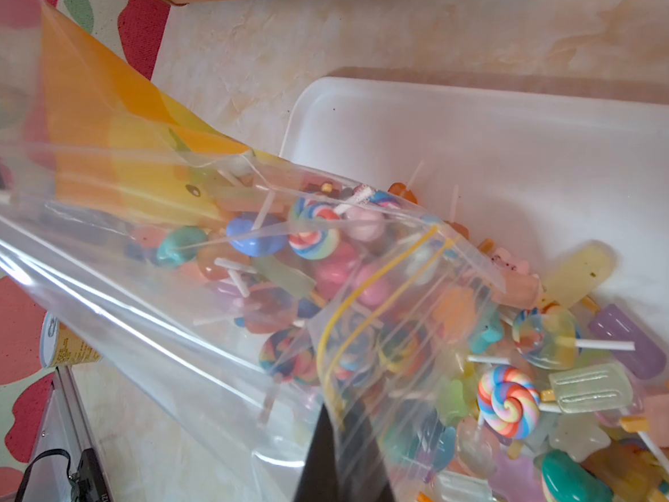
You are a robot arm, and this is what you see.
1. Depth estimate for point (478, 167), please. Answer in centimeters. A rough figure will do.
21cm.
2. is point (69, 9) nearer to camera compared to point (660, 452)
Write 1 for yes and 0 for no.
0
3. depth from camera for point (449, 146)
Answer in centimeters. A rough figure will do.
22cm.
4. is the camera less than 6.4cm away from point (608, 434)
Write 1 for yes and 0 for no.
0
